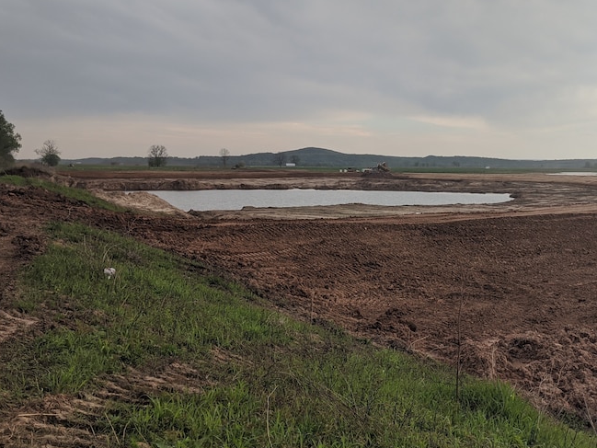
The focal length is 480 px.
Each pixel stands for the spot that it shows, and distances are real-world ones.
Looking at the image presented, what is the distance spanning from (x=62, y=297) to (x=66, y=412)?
377 cm

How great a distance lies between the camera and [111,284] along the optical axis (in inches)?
358

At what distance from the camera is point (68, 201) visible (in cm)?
2255

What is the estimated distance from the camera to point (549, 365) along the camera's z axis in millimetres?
8706

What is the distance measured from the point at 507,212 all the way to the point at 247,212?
1555 centimetres

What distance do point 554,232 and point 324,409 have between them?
20430 millimetres

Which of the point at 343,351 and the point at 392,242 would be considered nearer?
the point at 343,351

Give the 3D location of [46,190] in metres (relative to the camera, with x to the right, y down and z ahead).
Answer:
(-11.15, -1.55, 24.15)

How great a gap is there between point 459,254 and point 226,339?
13.4 meters

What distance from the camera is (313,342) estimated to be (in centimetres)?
822

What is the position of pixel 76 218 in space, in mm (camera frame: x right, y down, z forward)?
(-7453, -224, 18255)

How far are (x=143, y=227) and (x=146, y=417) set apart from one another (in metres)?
15.1

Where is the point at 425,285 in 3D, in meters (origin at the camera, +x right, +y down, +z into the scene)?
(4.08, 1.96, 14.98)

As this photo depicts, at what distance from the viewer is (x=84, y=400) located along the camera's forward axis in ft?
16.0

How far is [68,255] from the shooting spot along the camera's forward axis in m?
10.9

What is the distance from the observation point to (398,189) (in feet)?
183

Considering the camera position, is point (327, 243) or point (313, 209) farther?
point (313, 209)

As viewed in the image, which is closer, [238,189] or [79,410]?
[79,410]

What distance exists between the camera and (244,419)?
15.3 ft

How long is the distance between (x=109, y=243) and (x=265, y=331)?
7.07m

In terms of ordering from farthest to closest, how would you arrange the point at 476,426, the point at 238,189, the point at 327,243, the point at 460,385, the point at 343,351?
the point at 238,189, the point at 327,243, the point at 343,351, the point at 460,385, the point at 476,426

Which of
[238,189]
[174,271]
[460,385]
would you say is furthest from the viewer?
[238,189]

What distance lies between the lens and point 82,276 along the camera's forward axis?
9340 millimetres
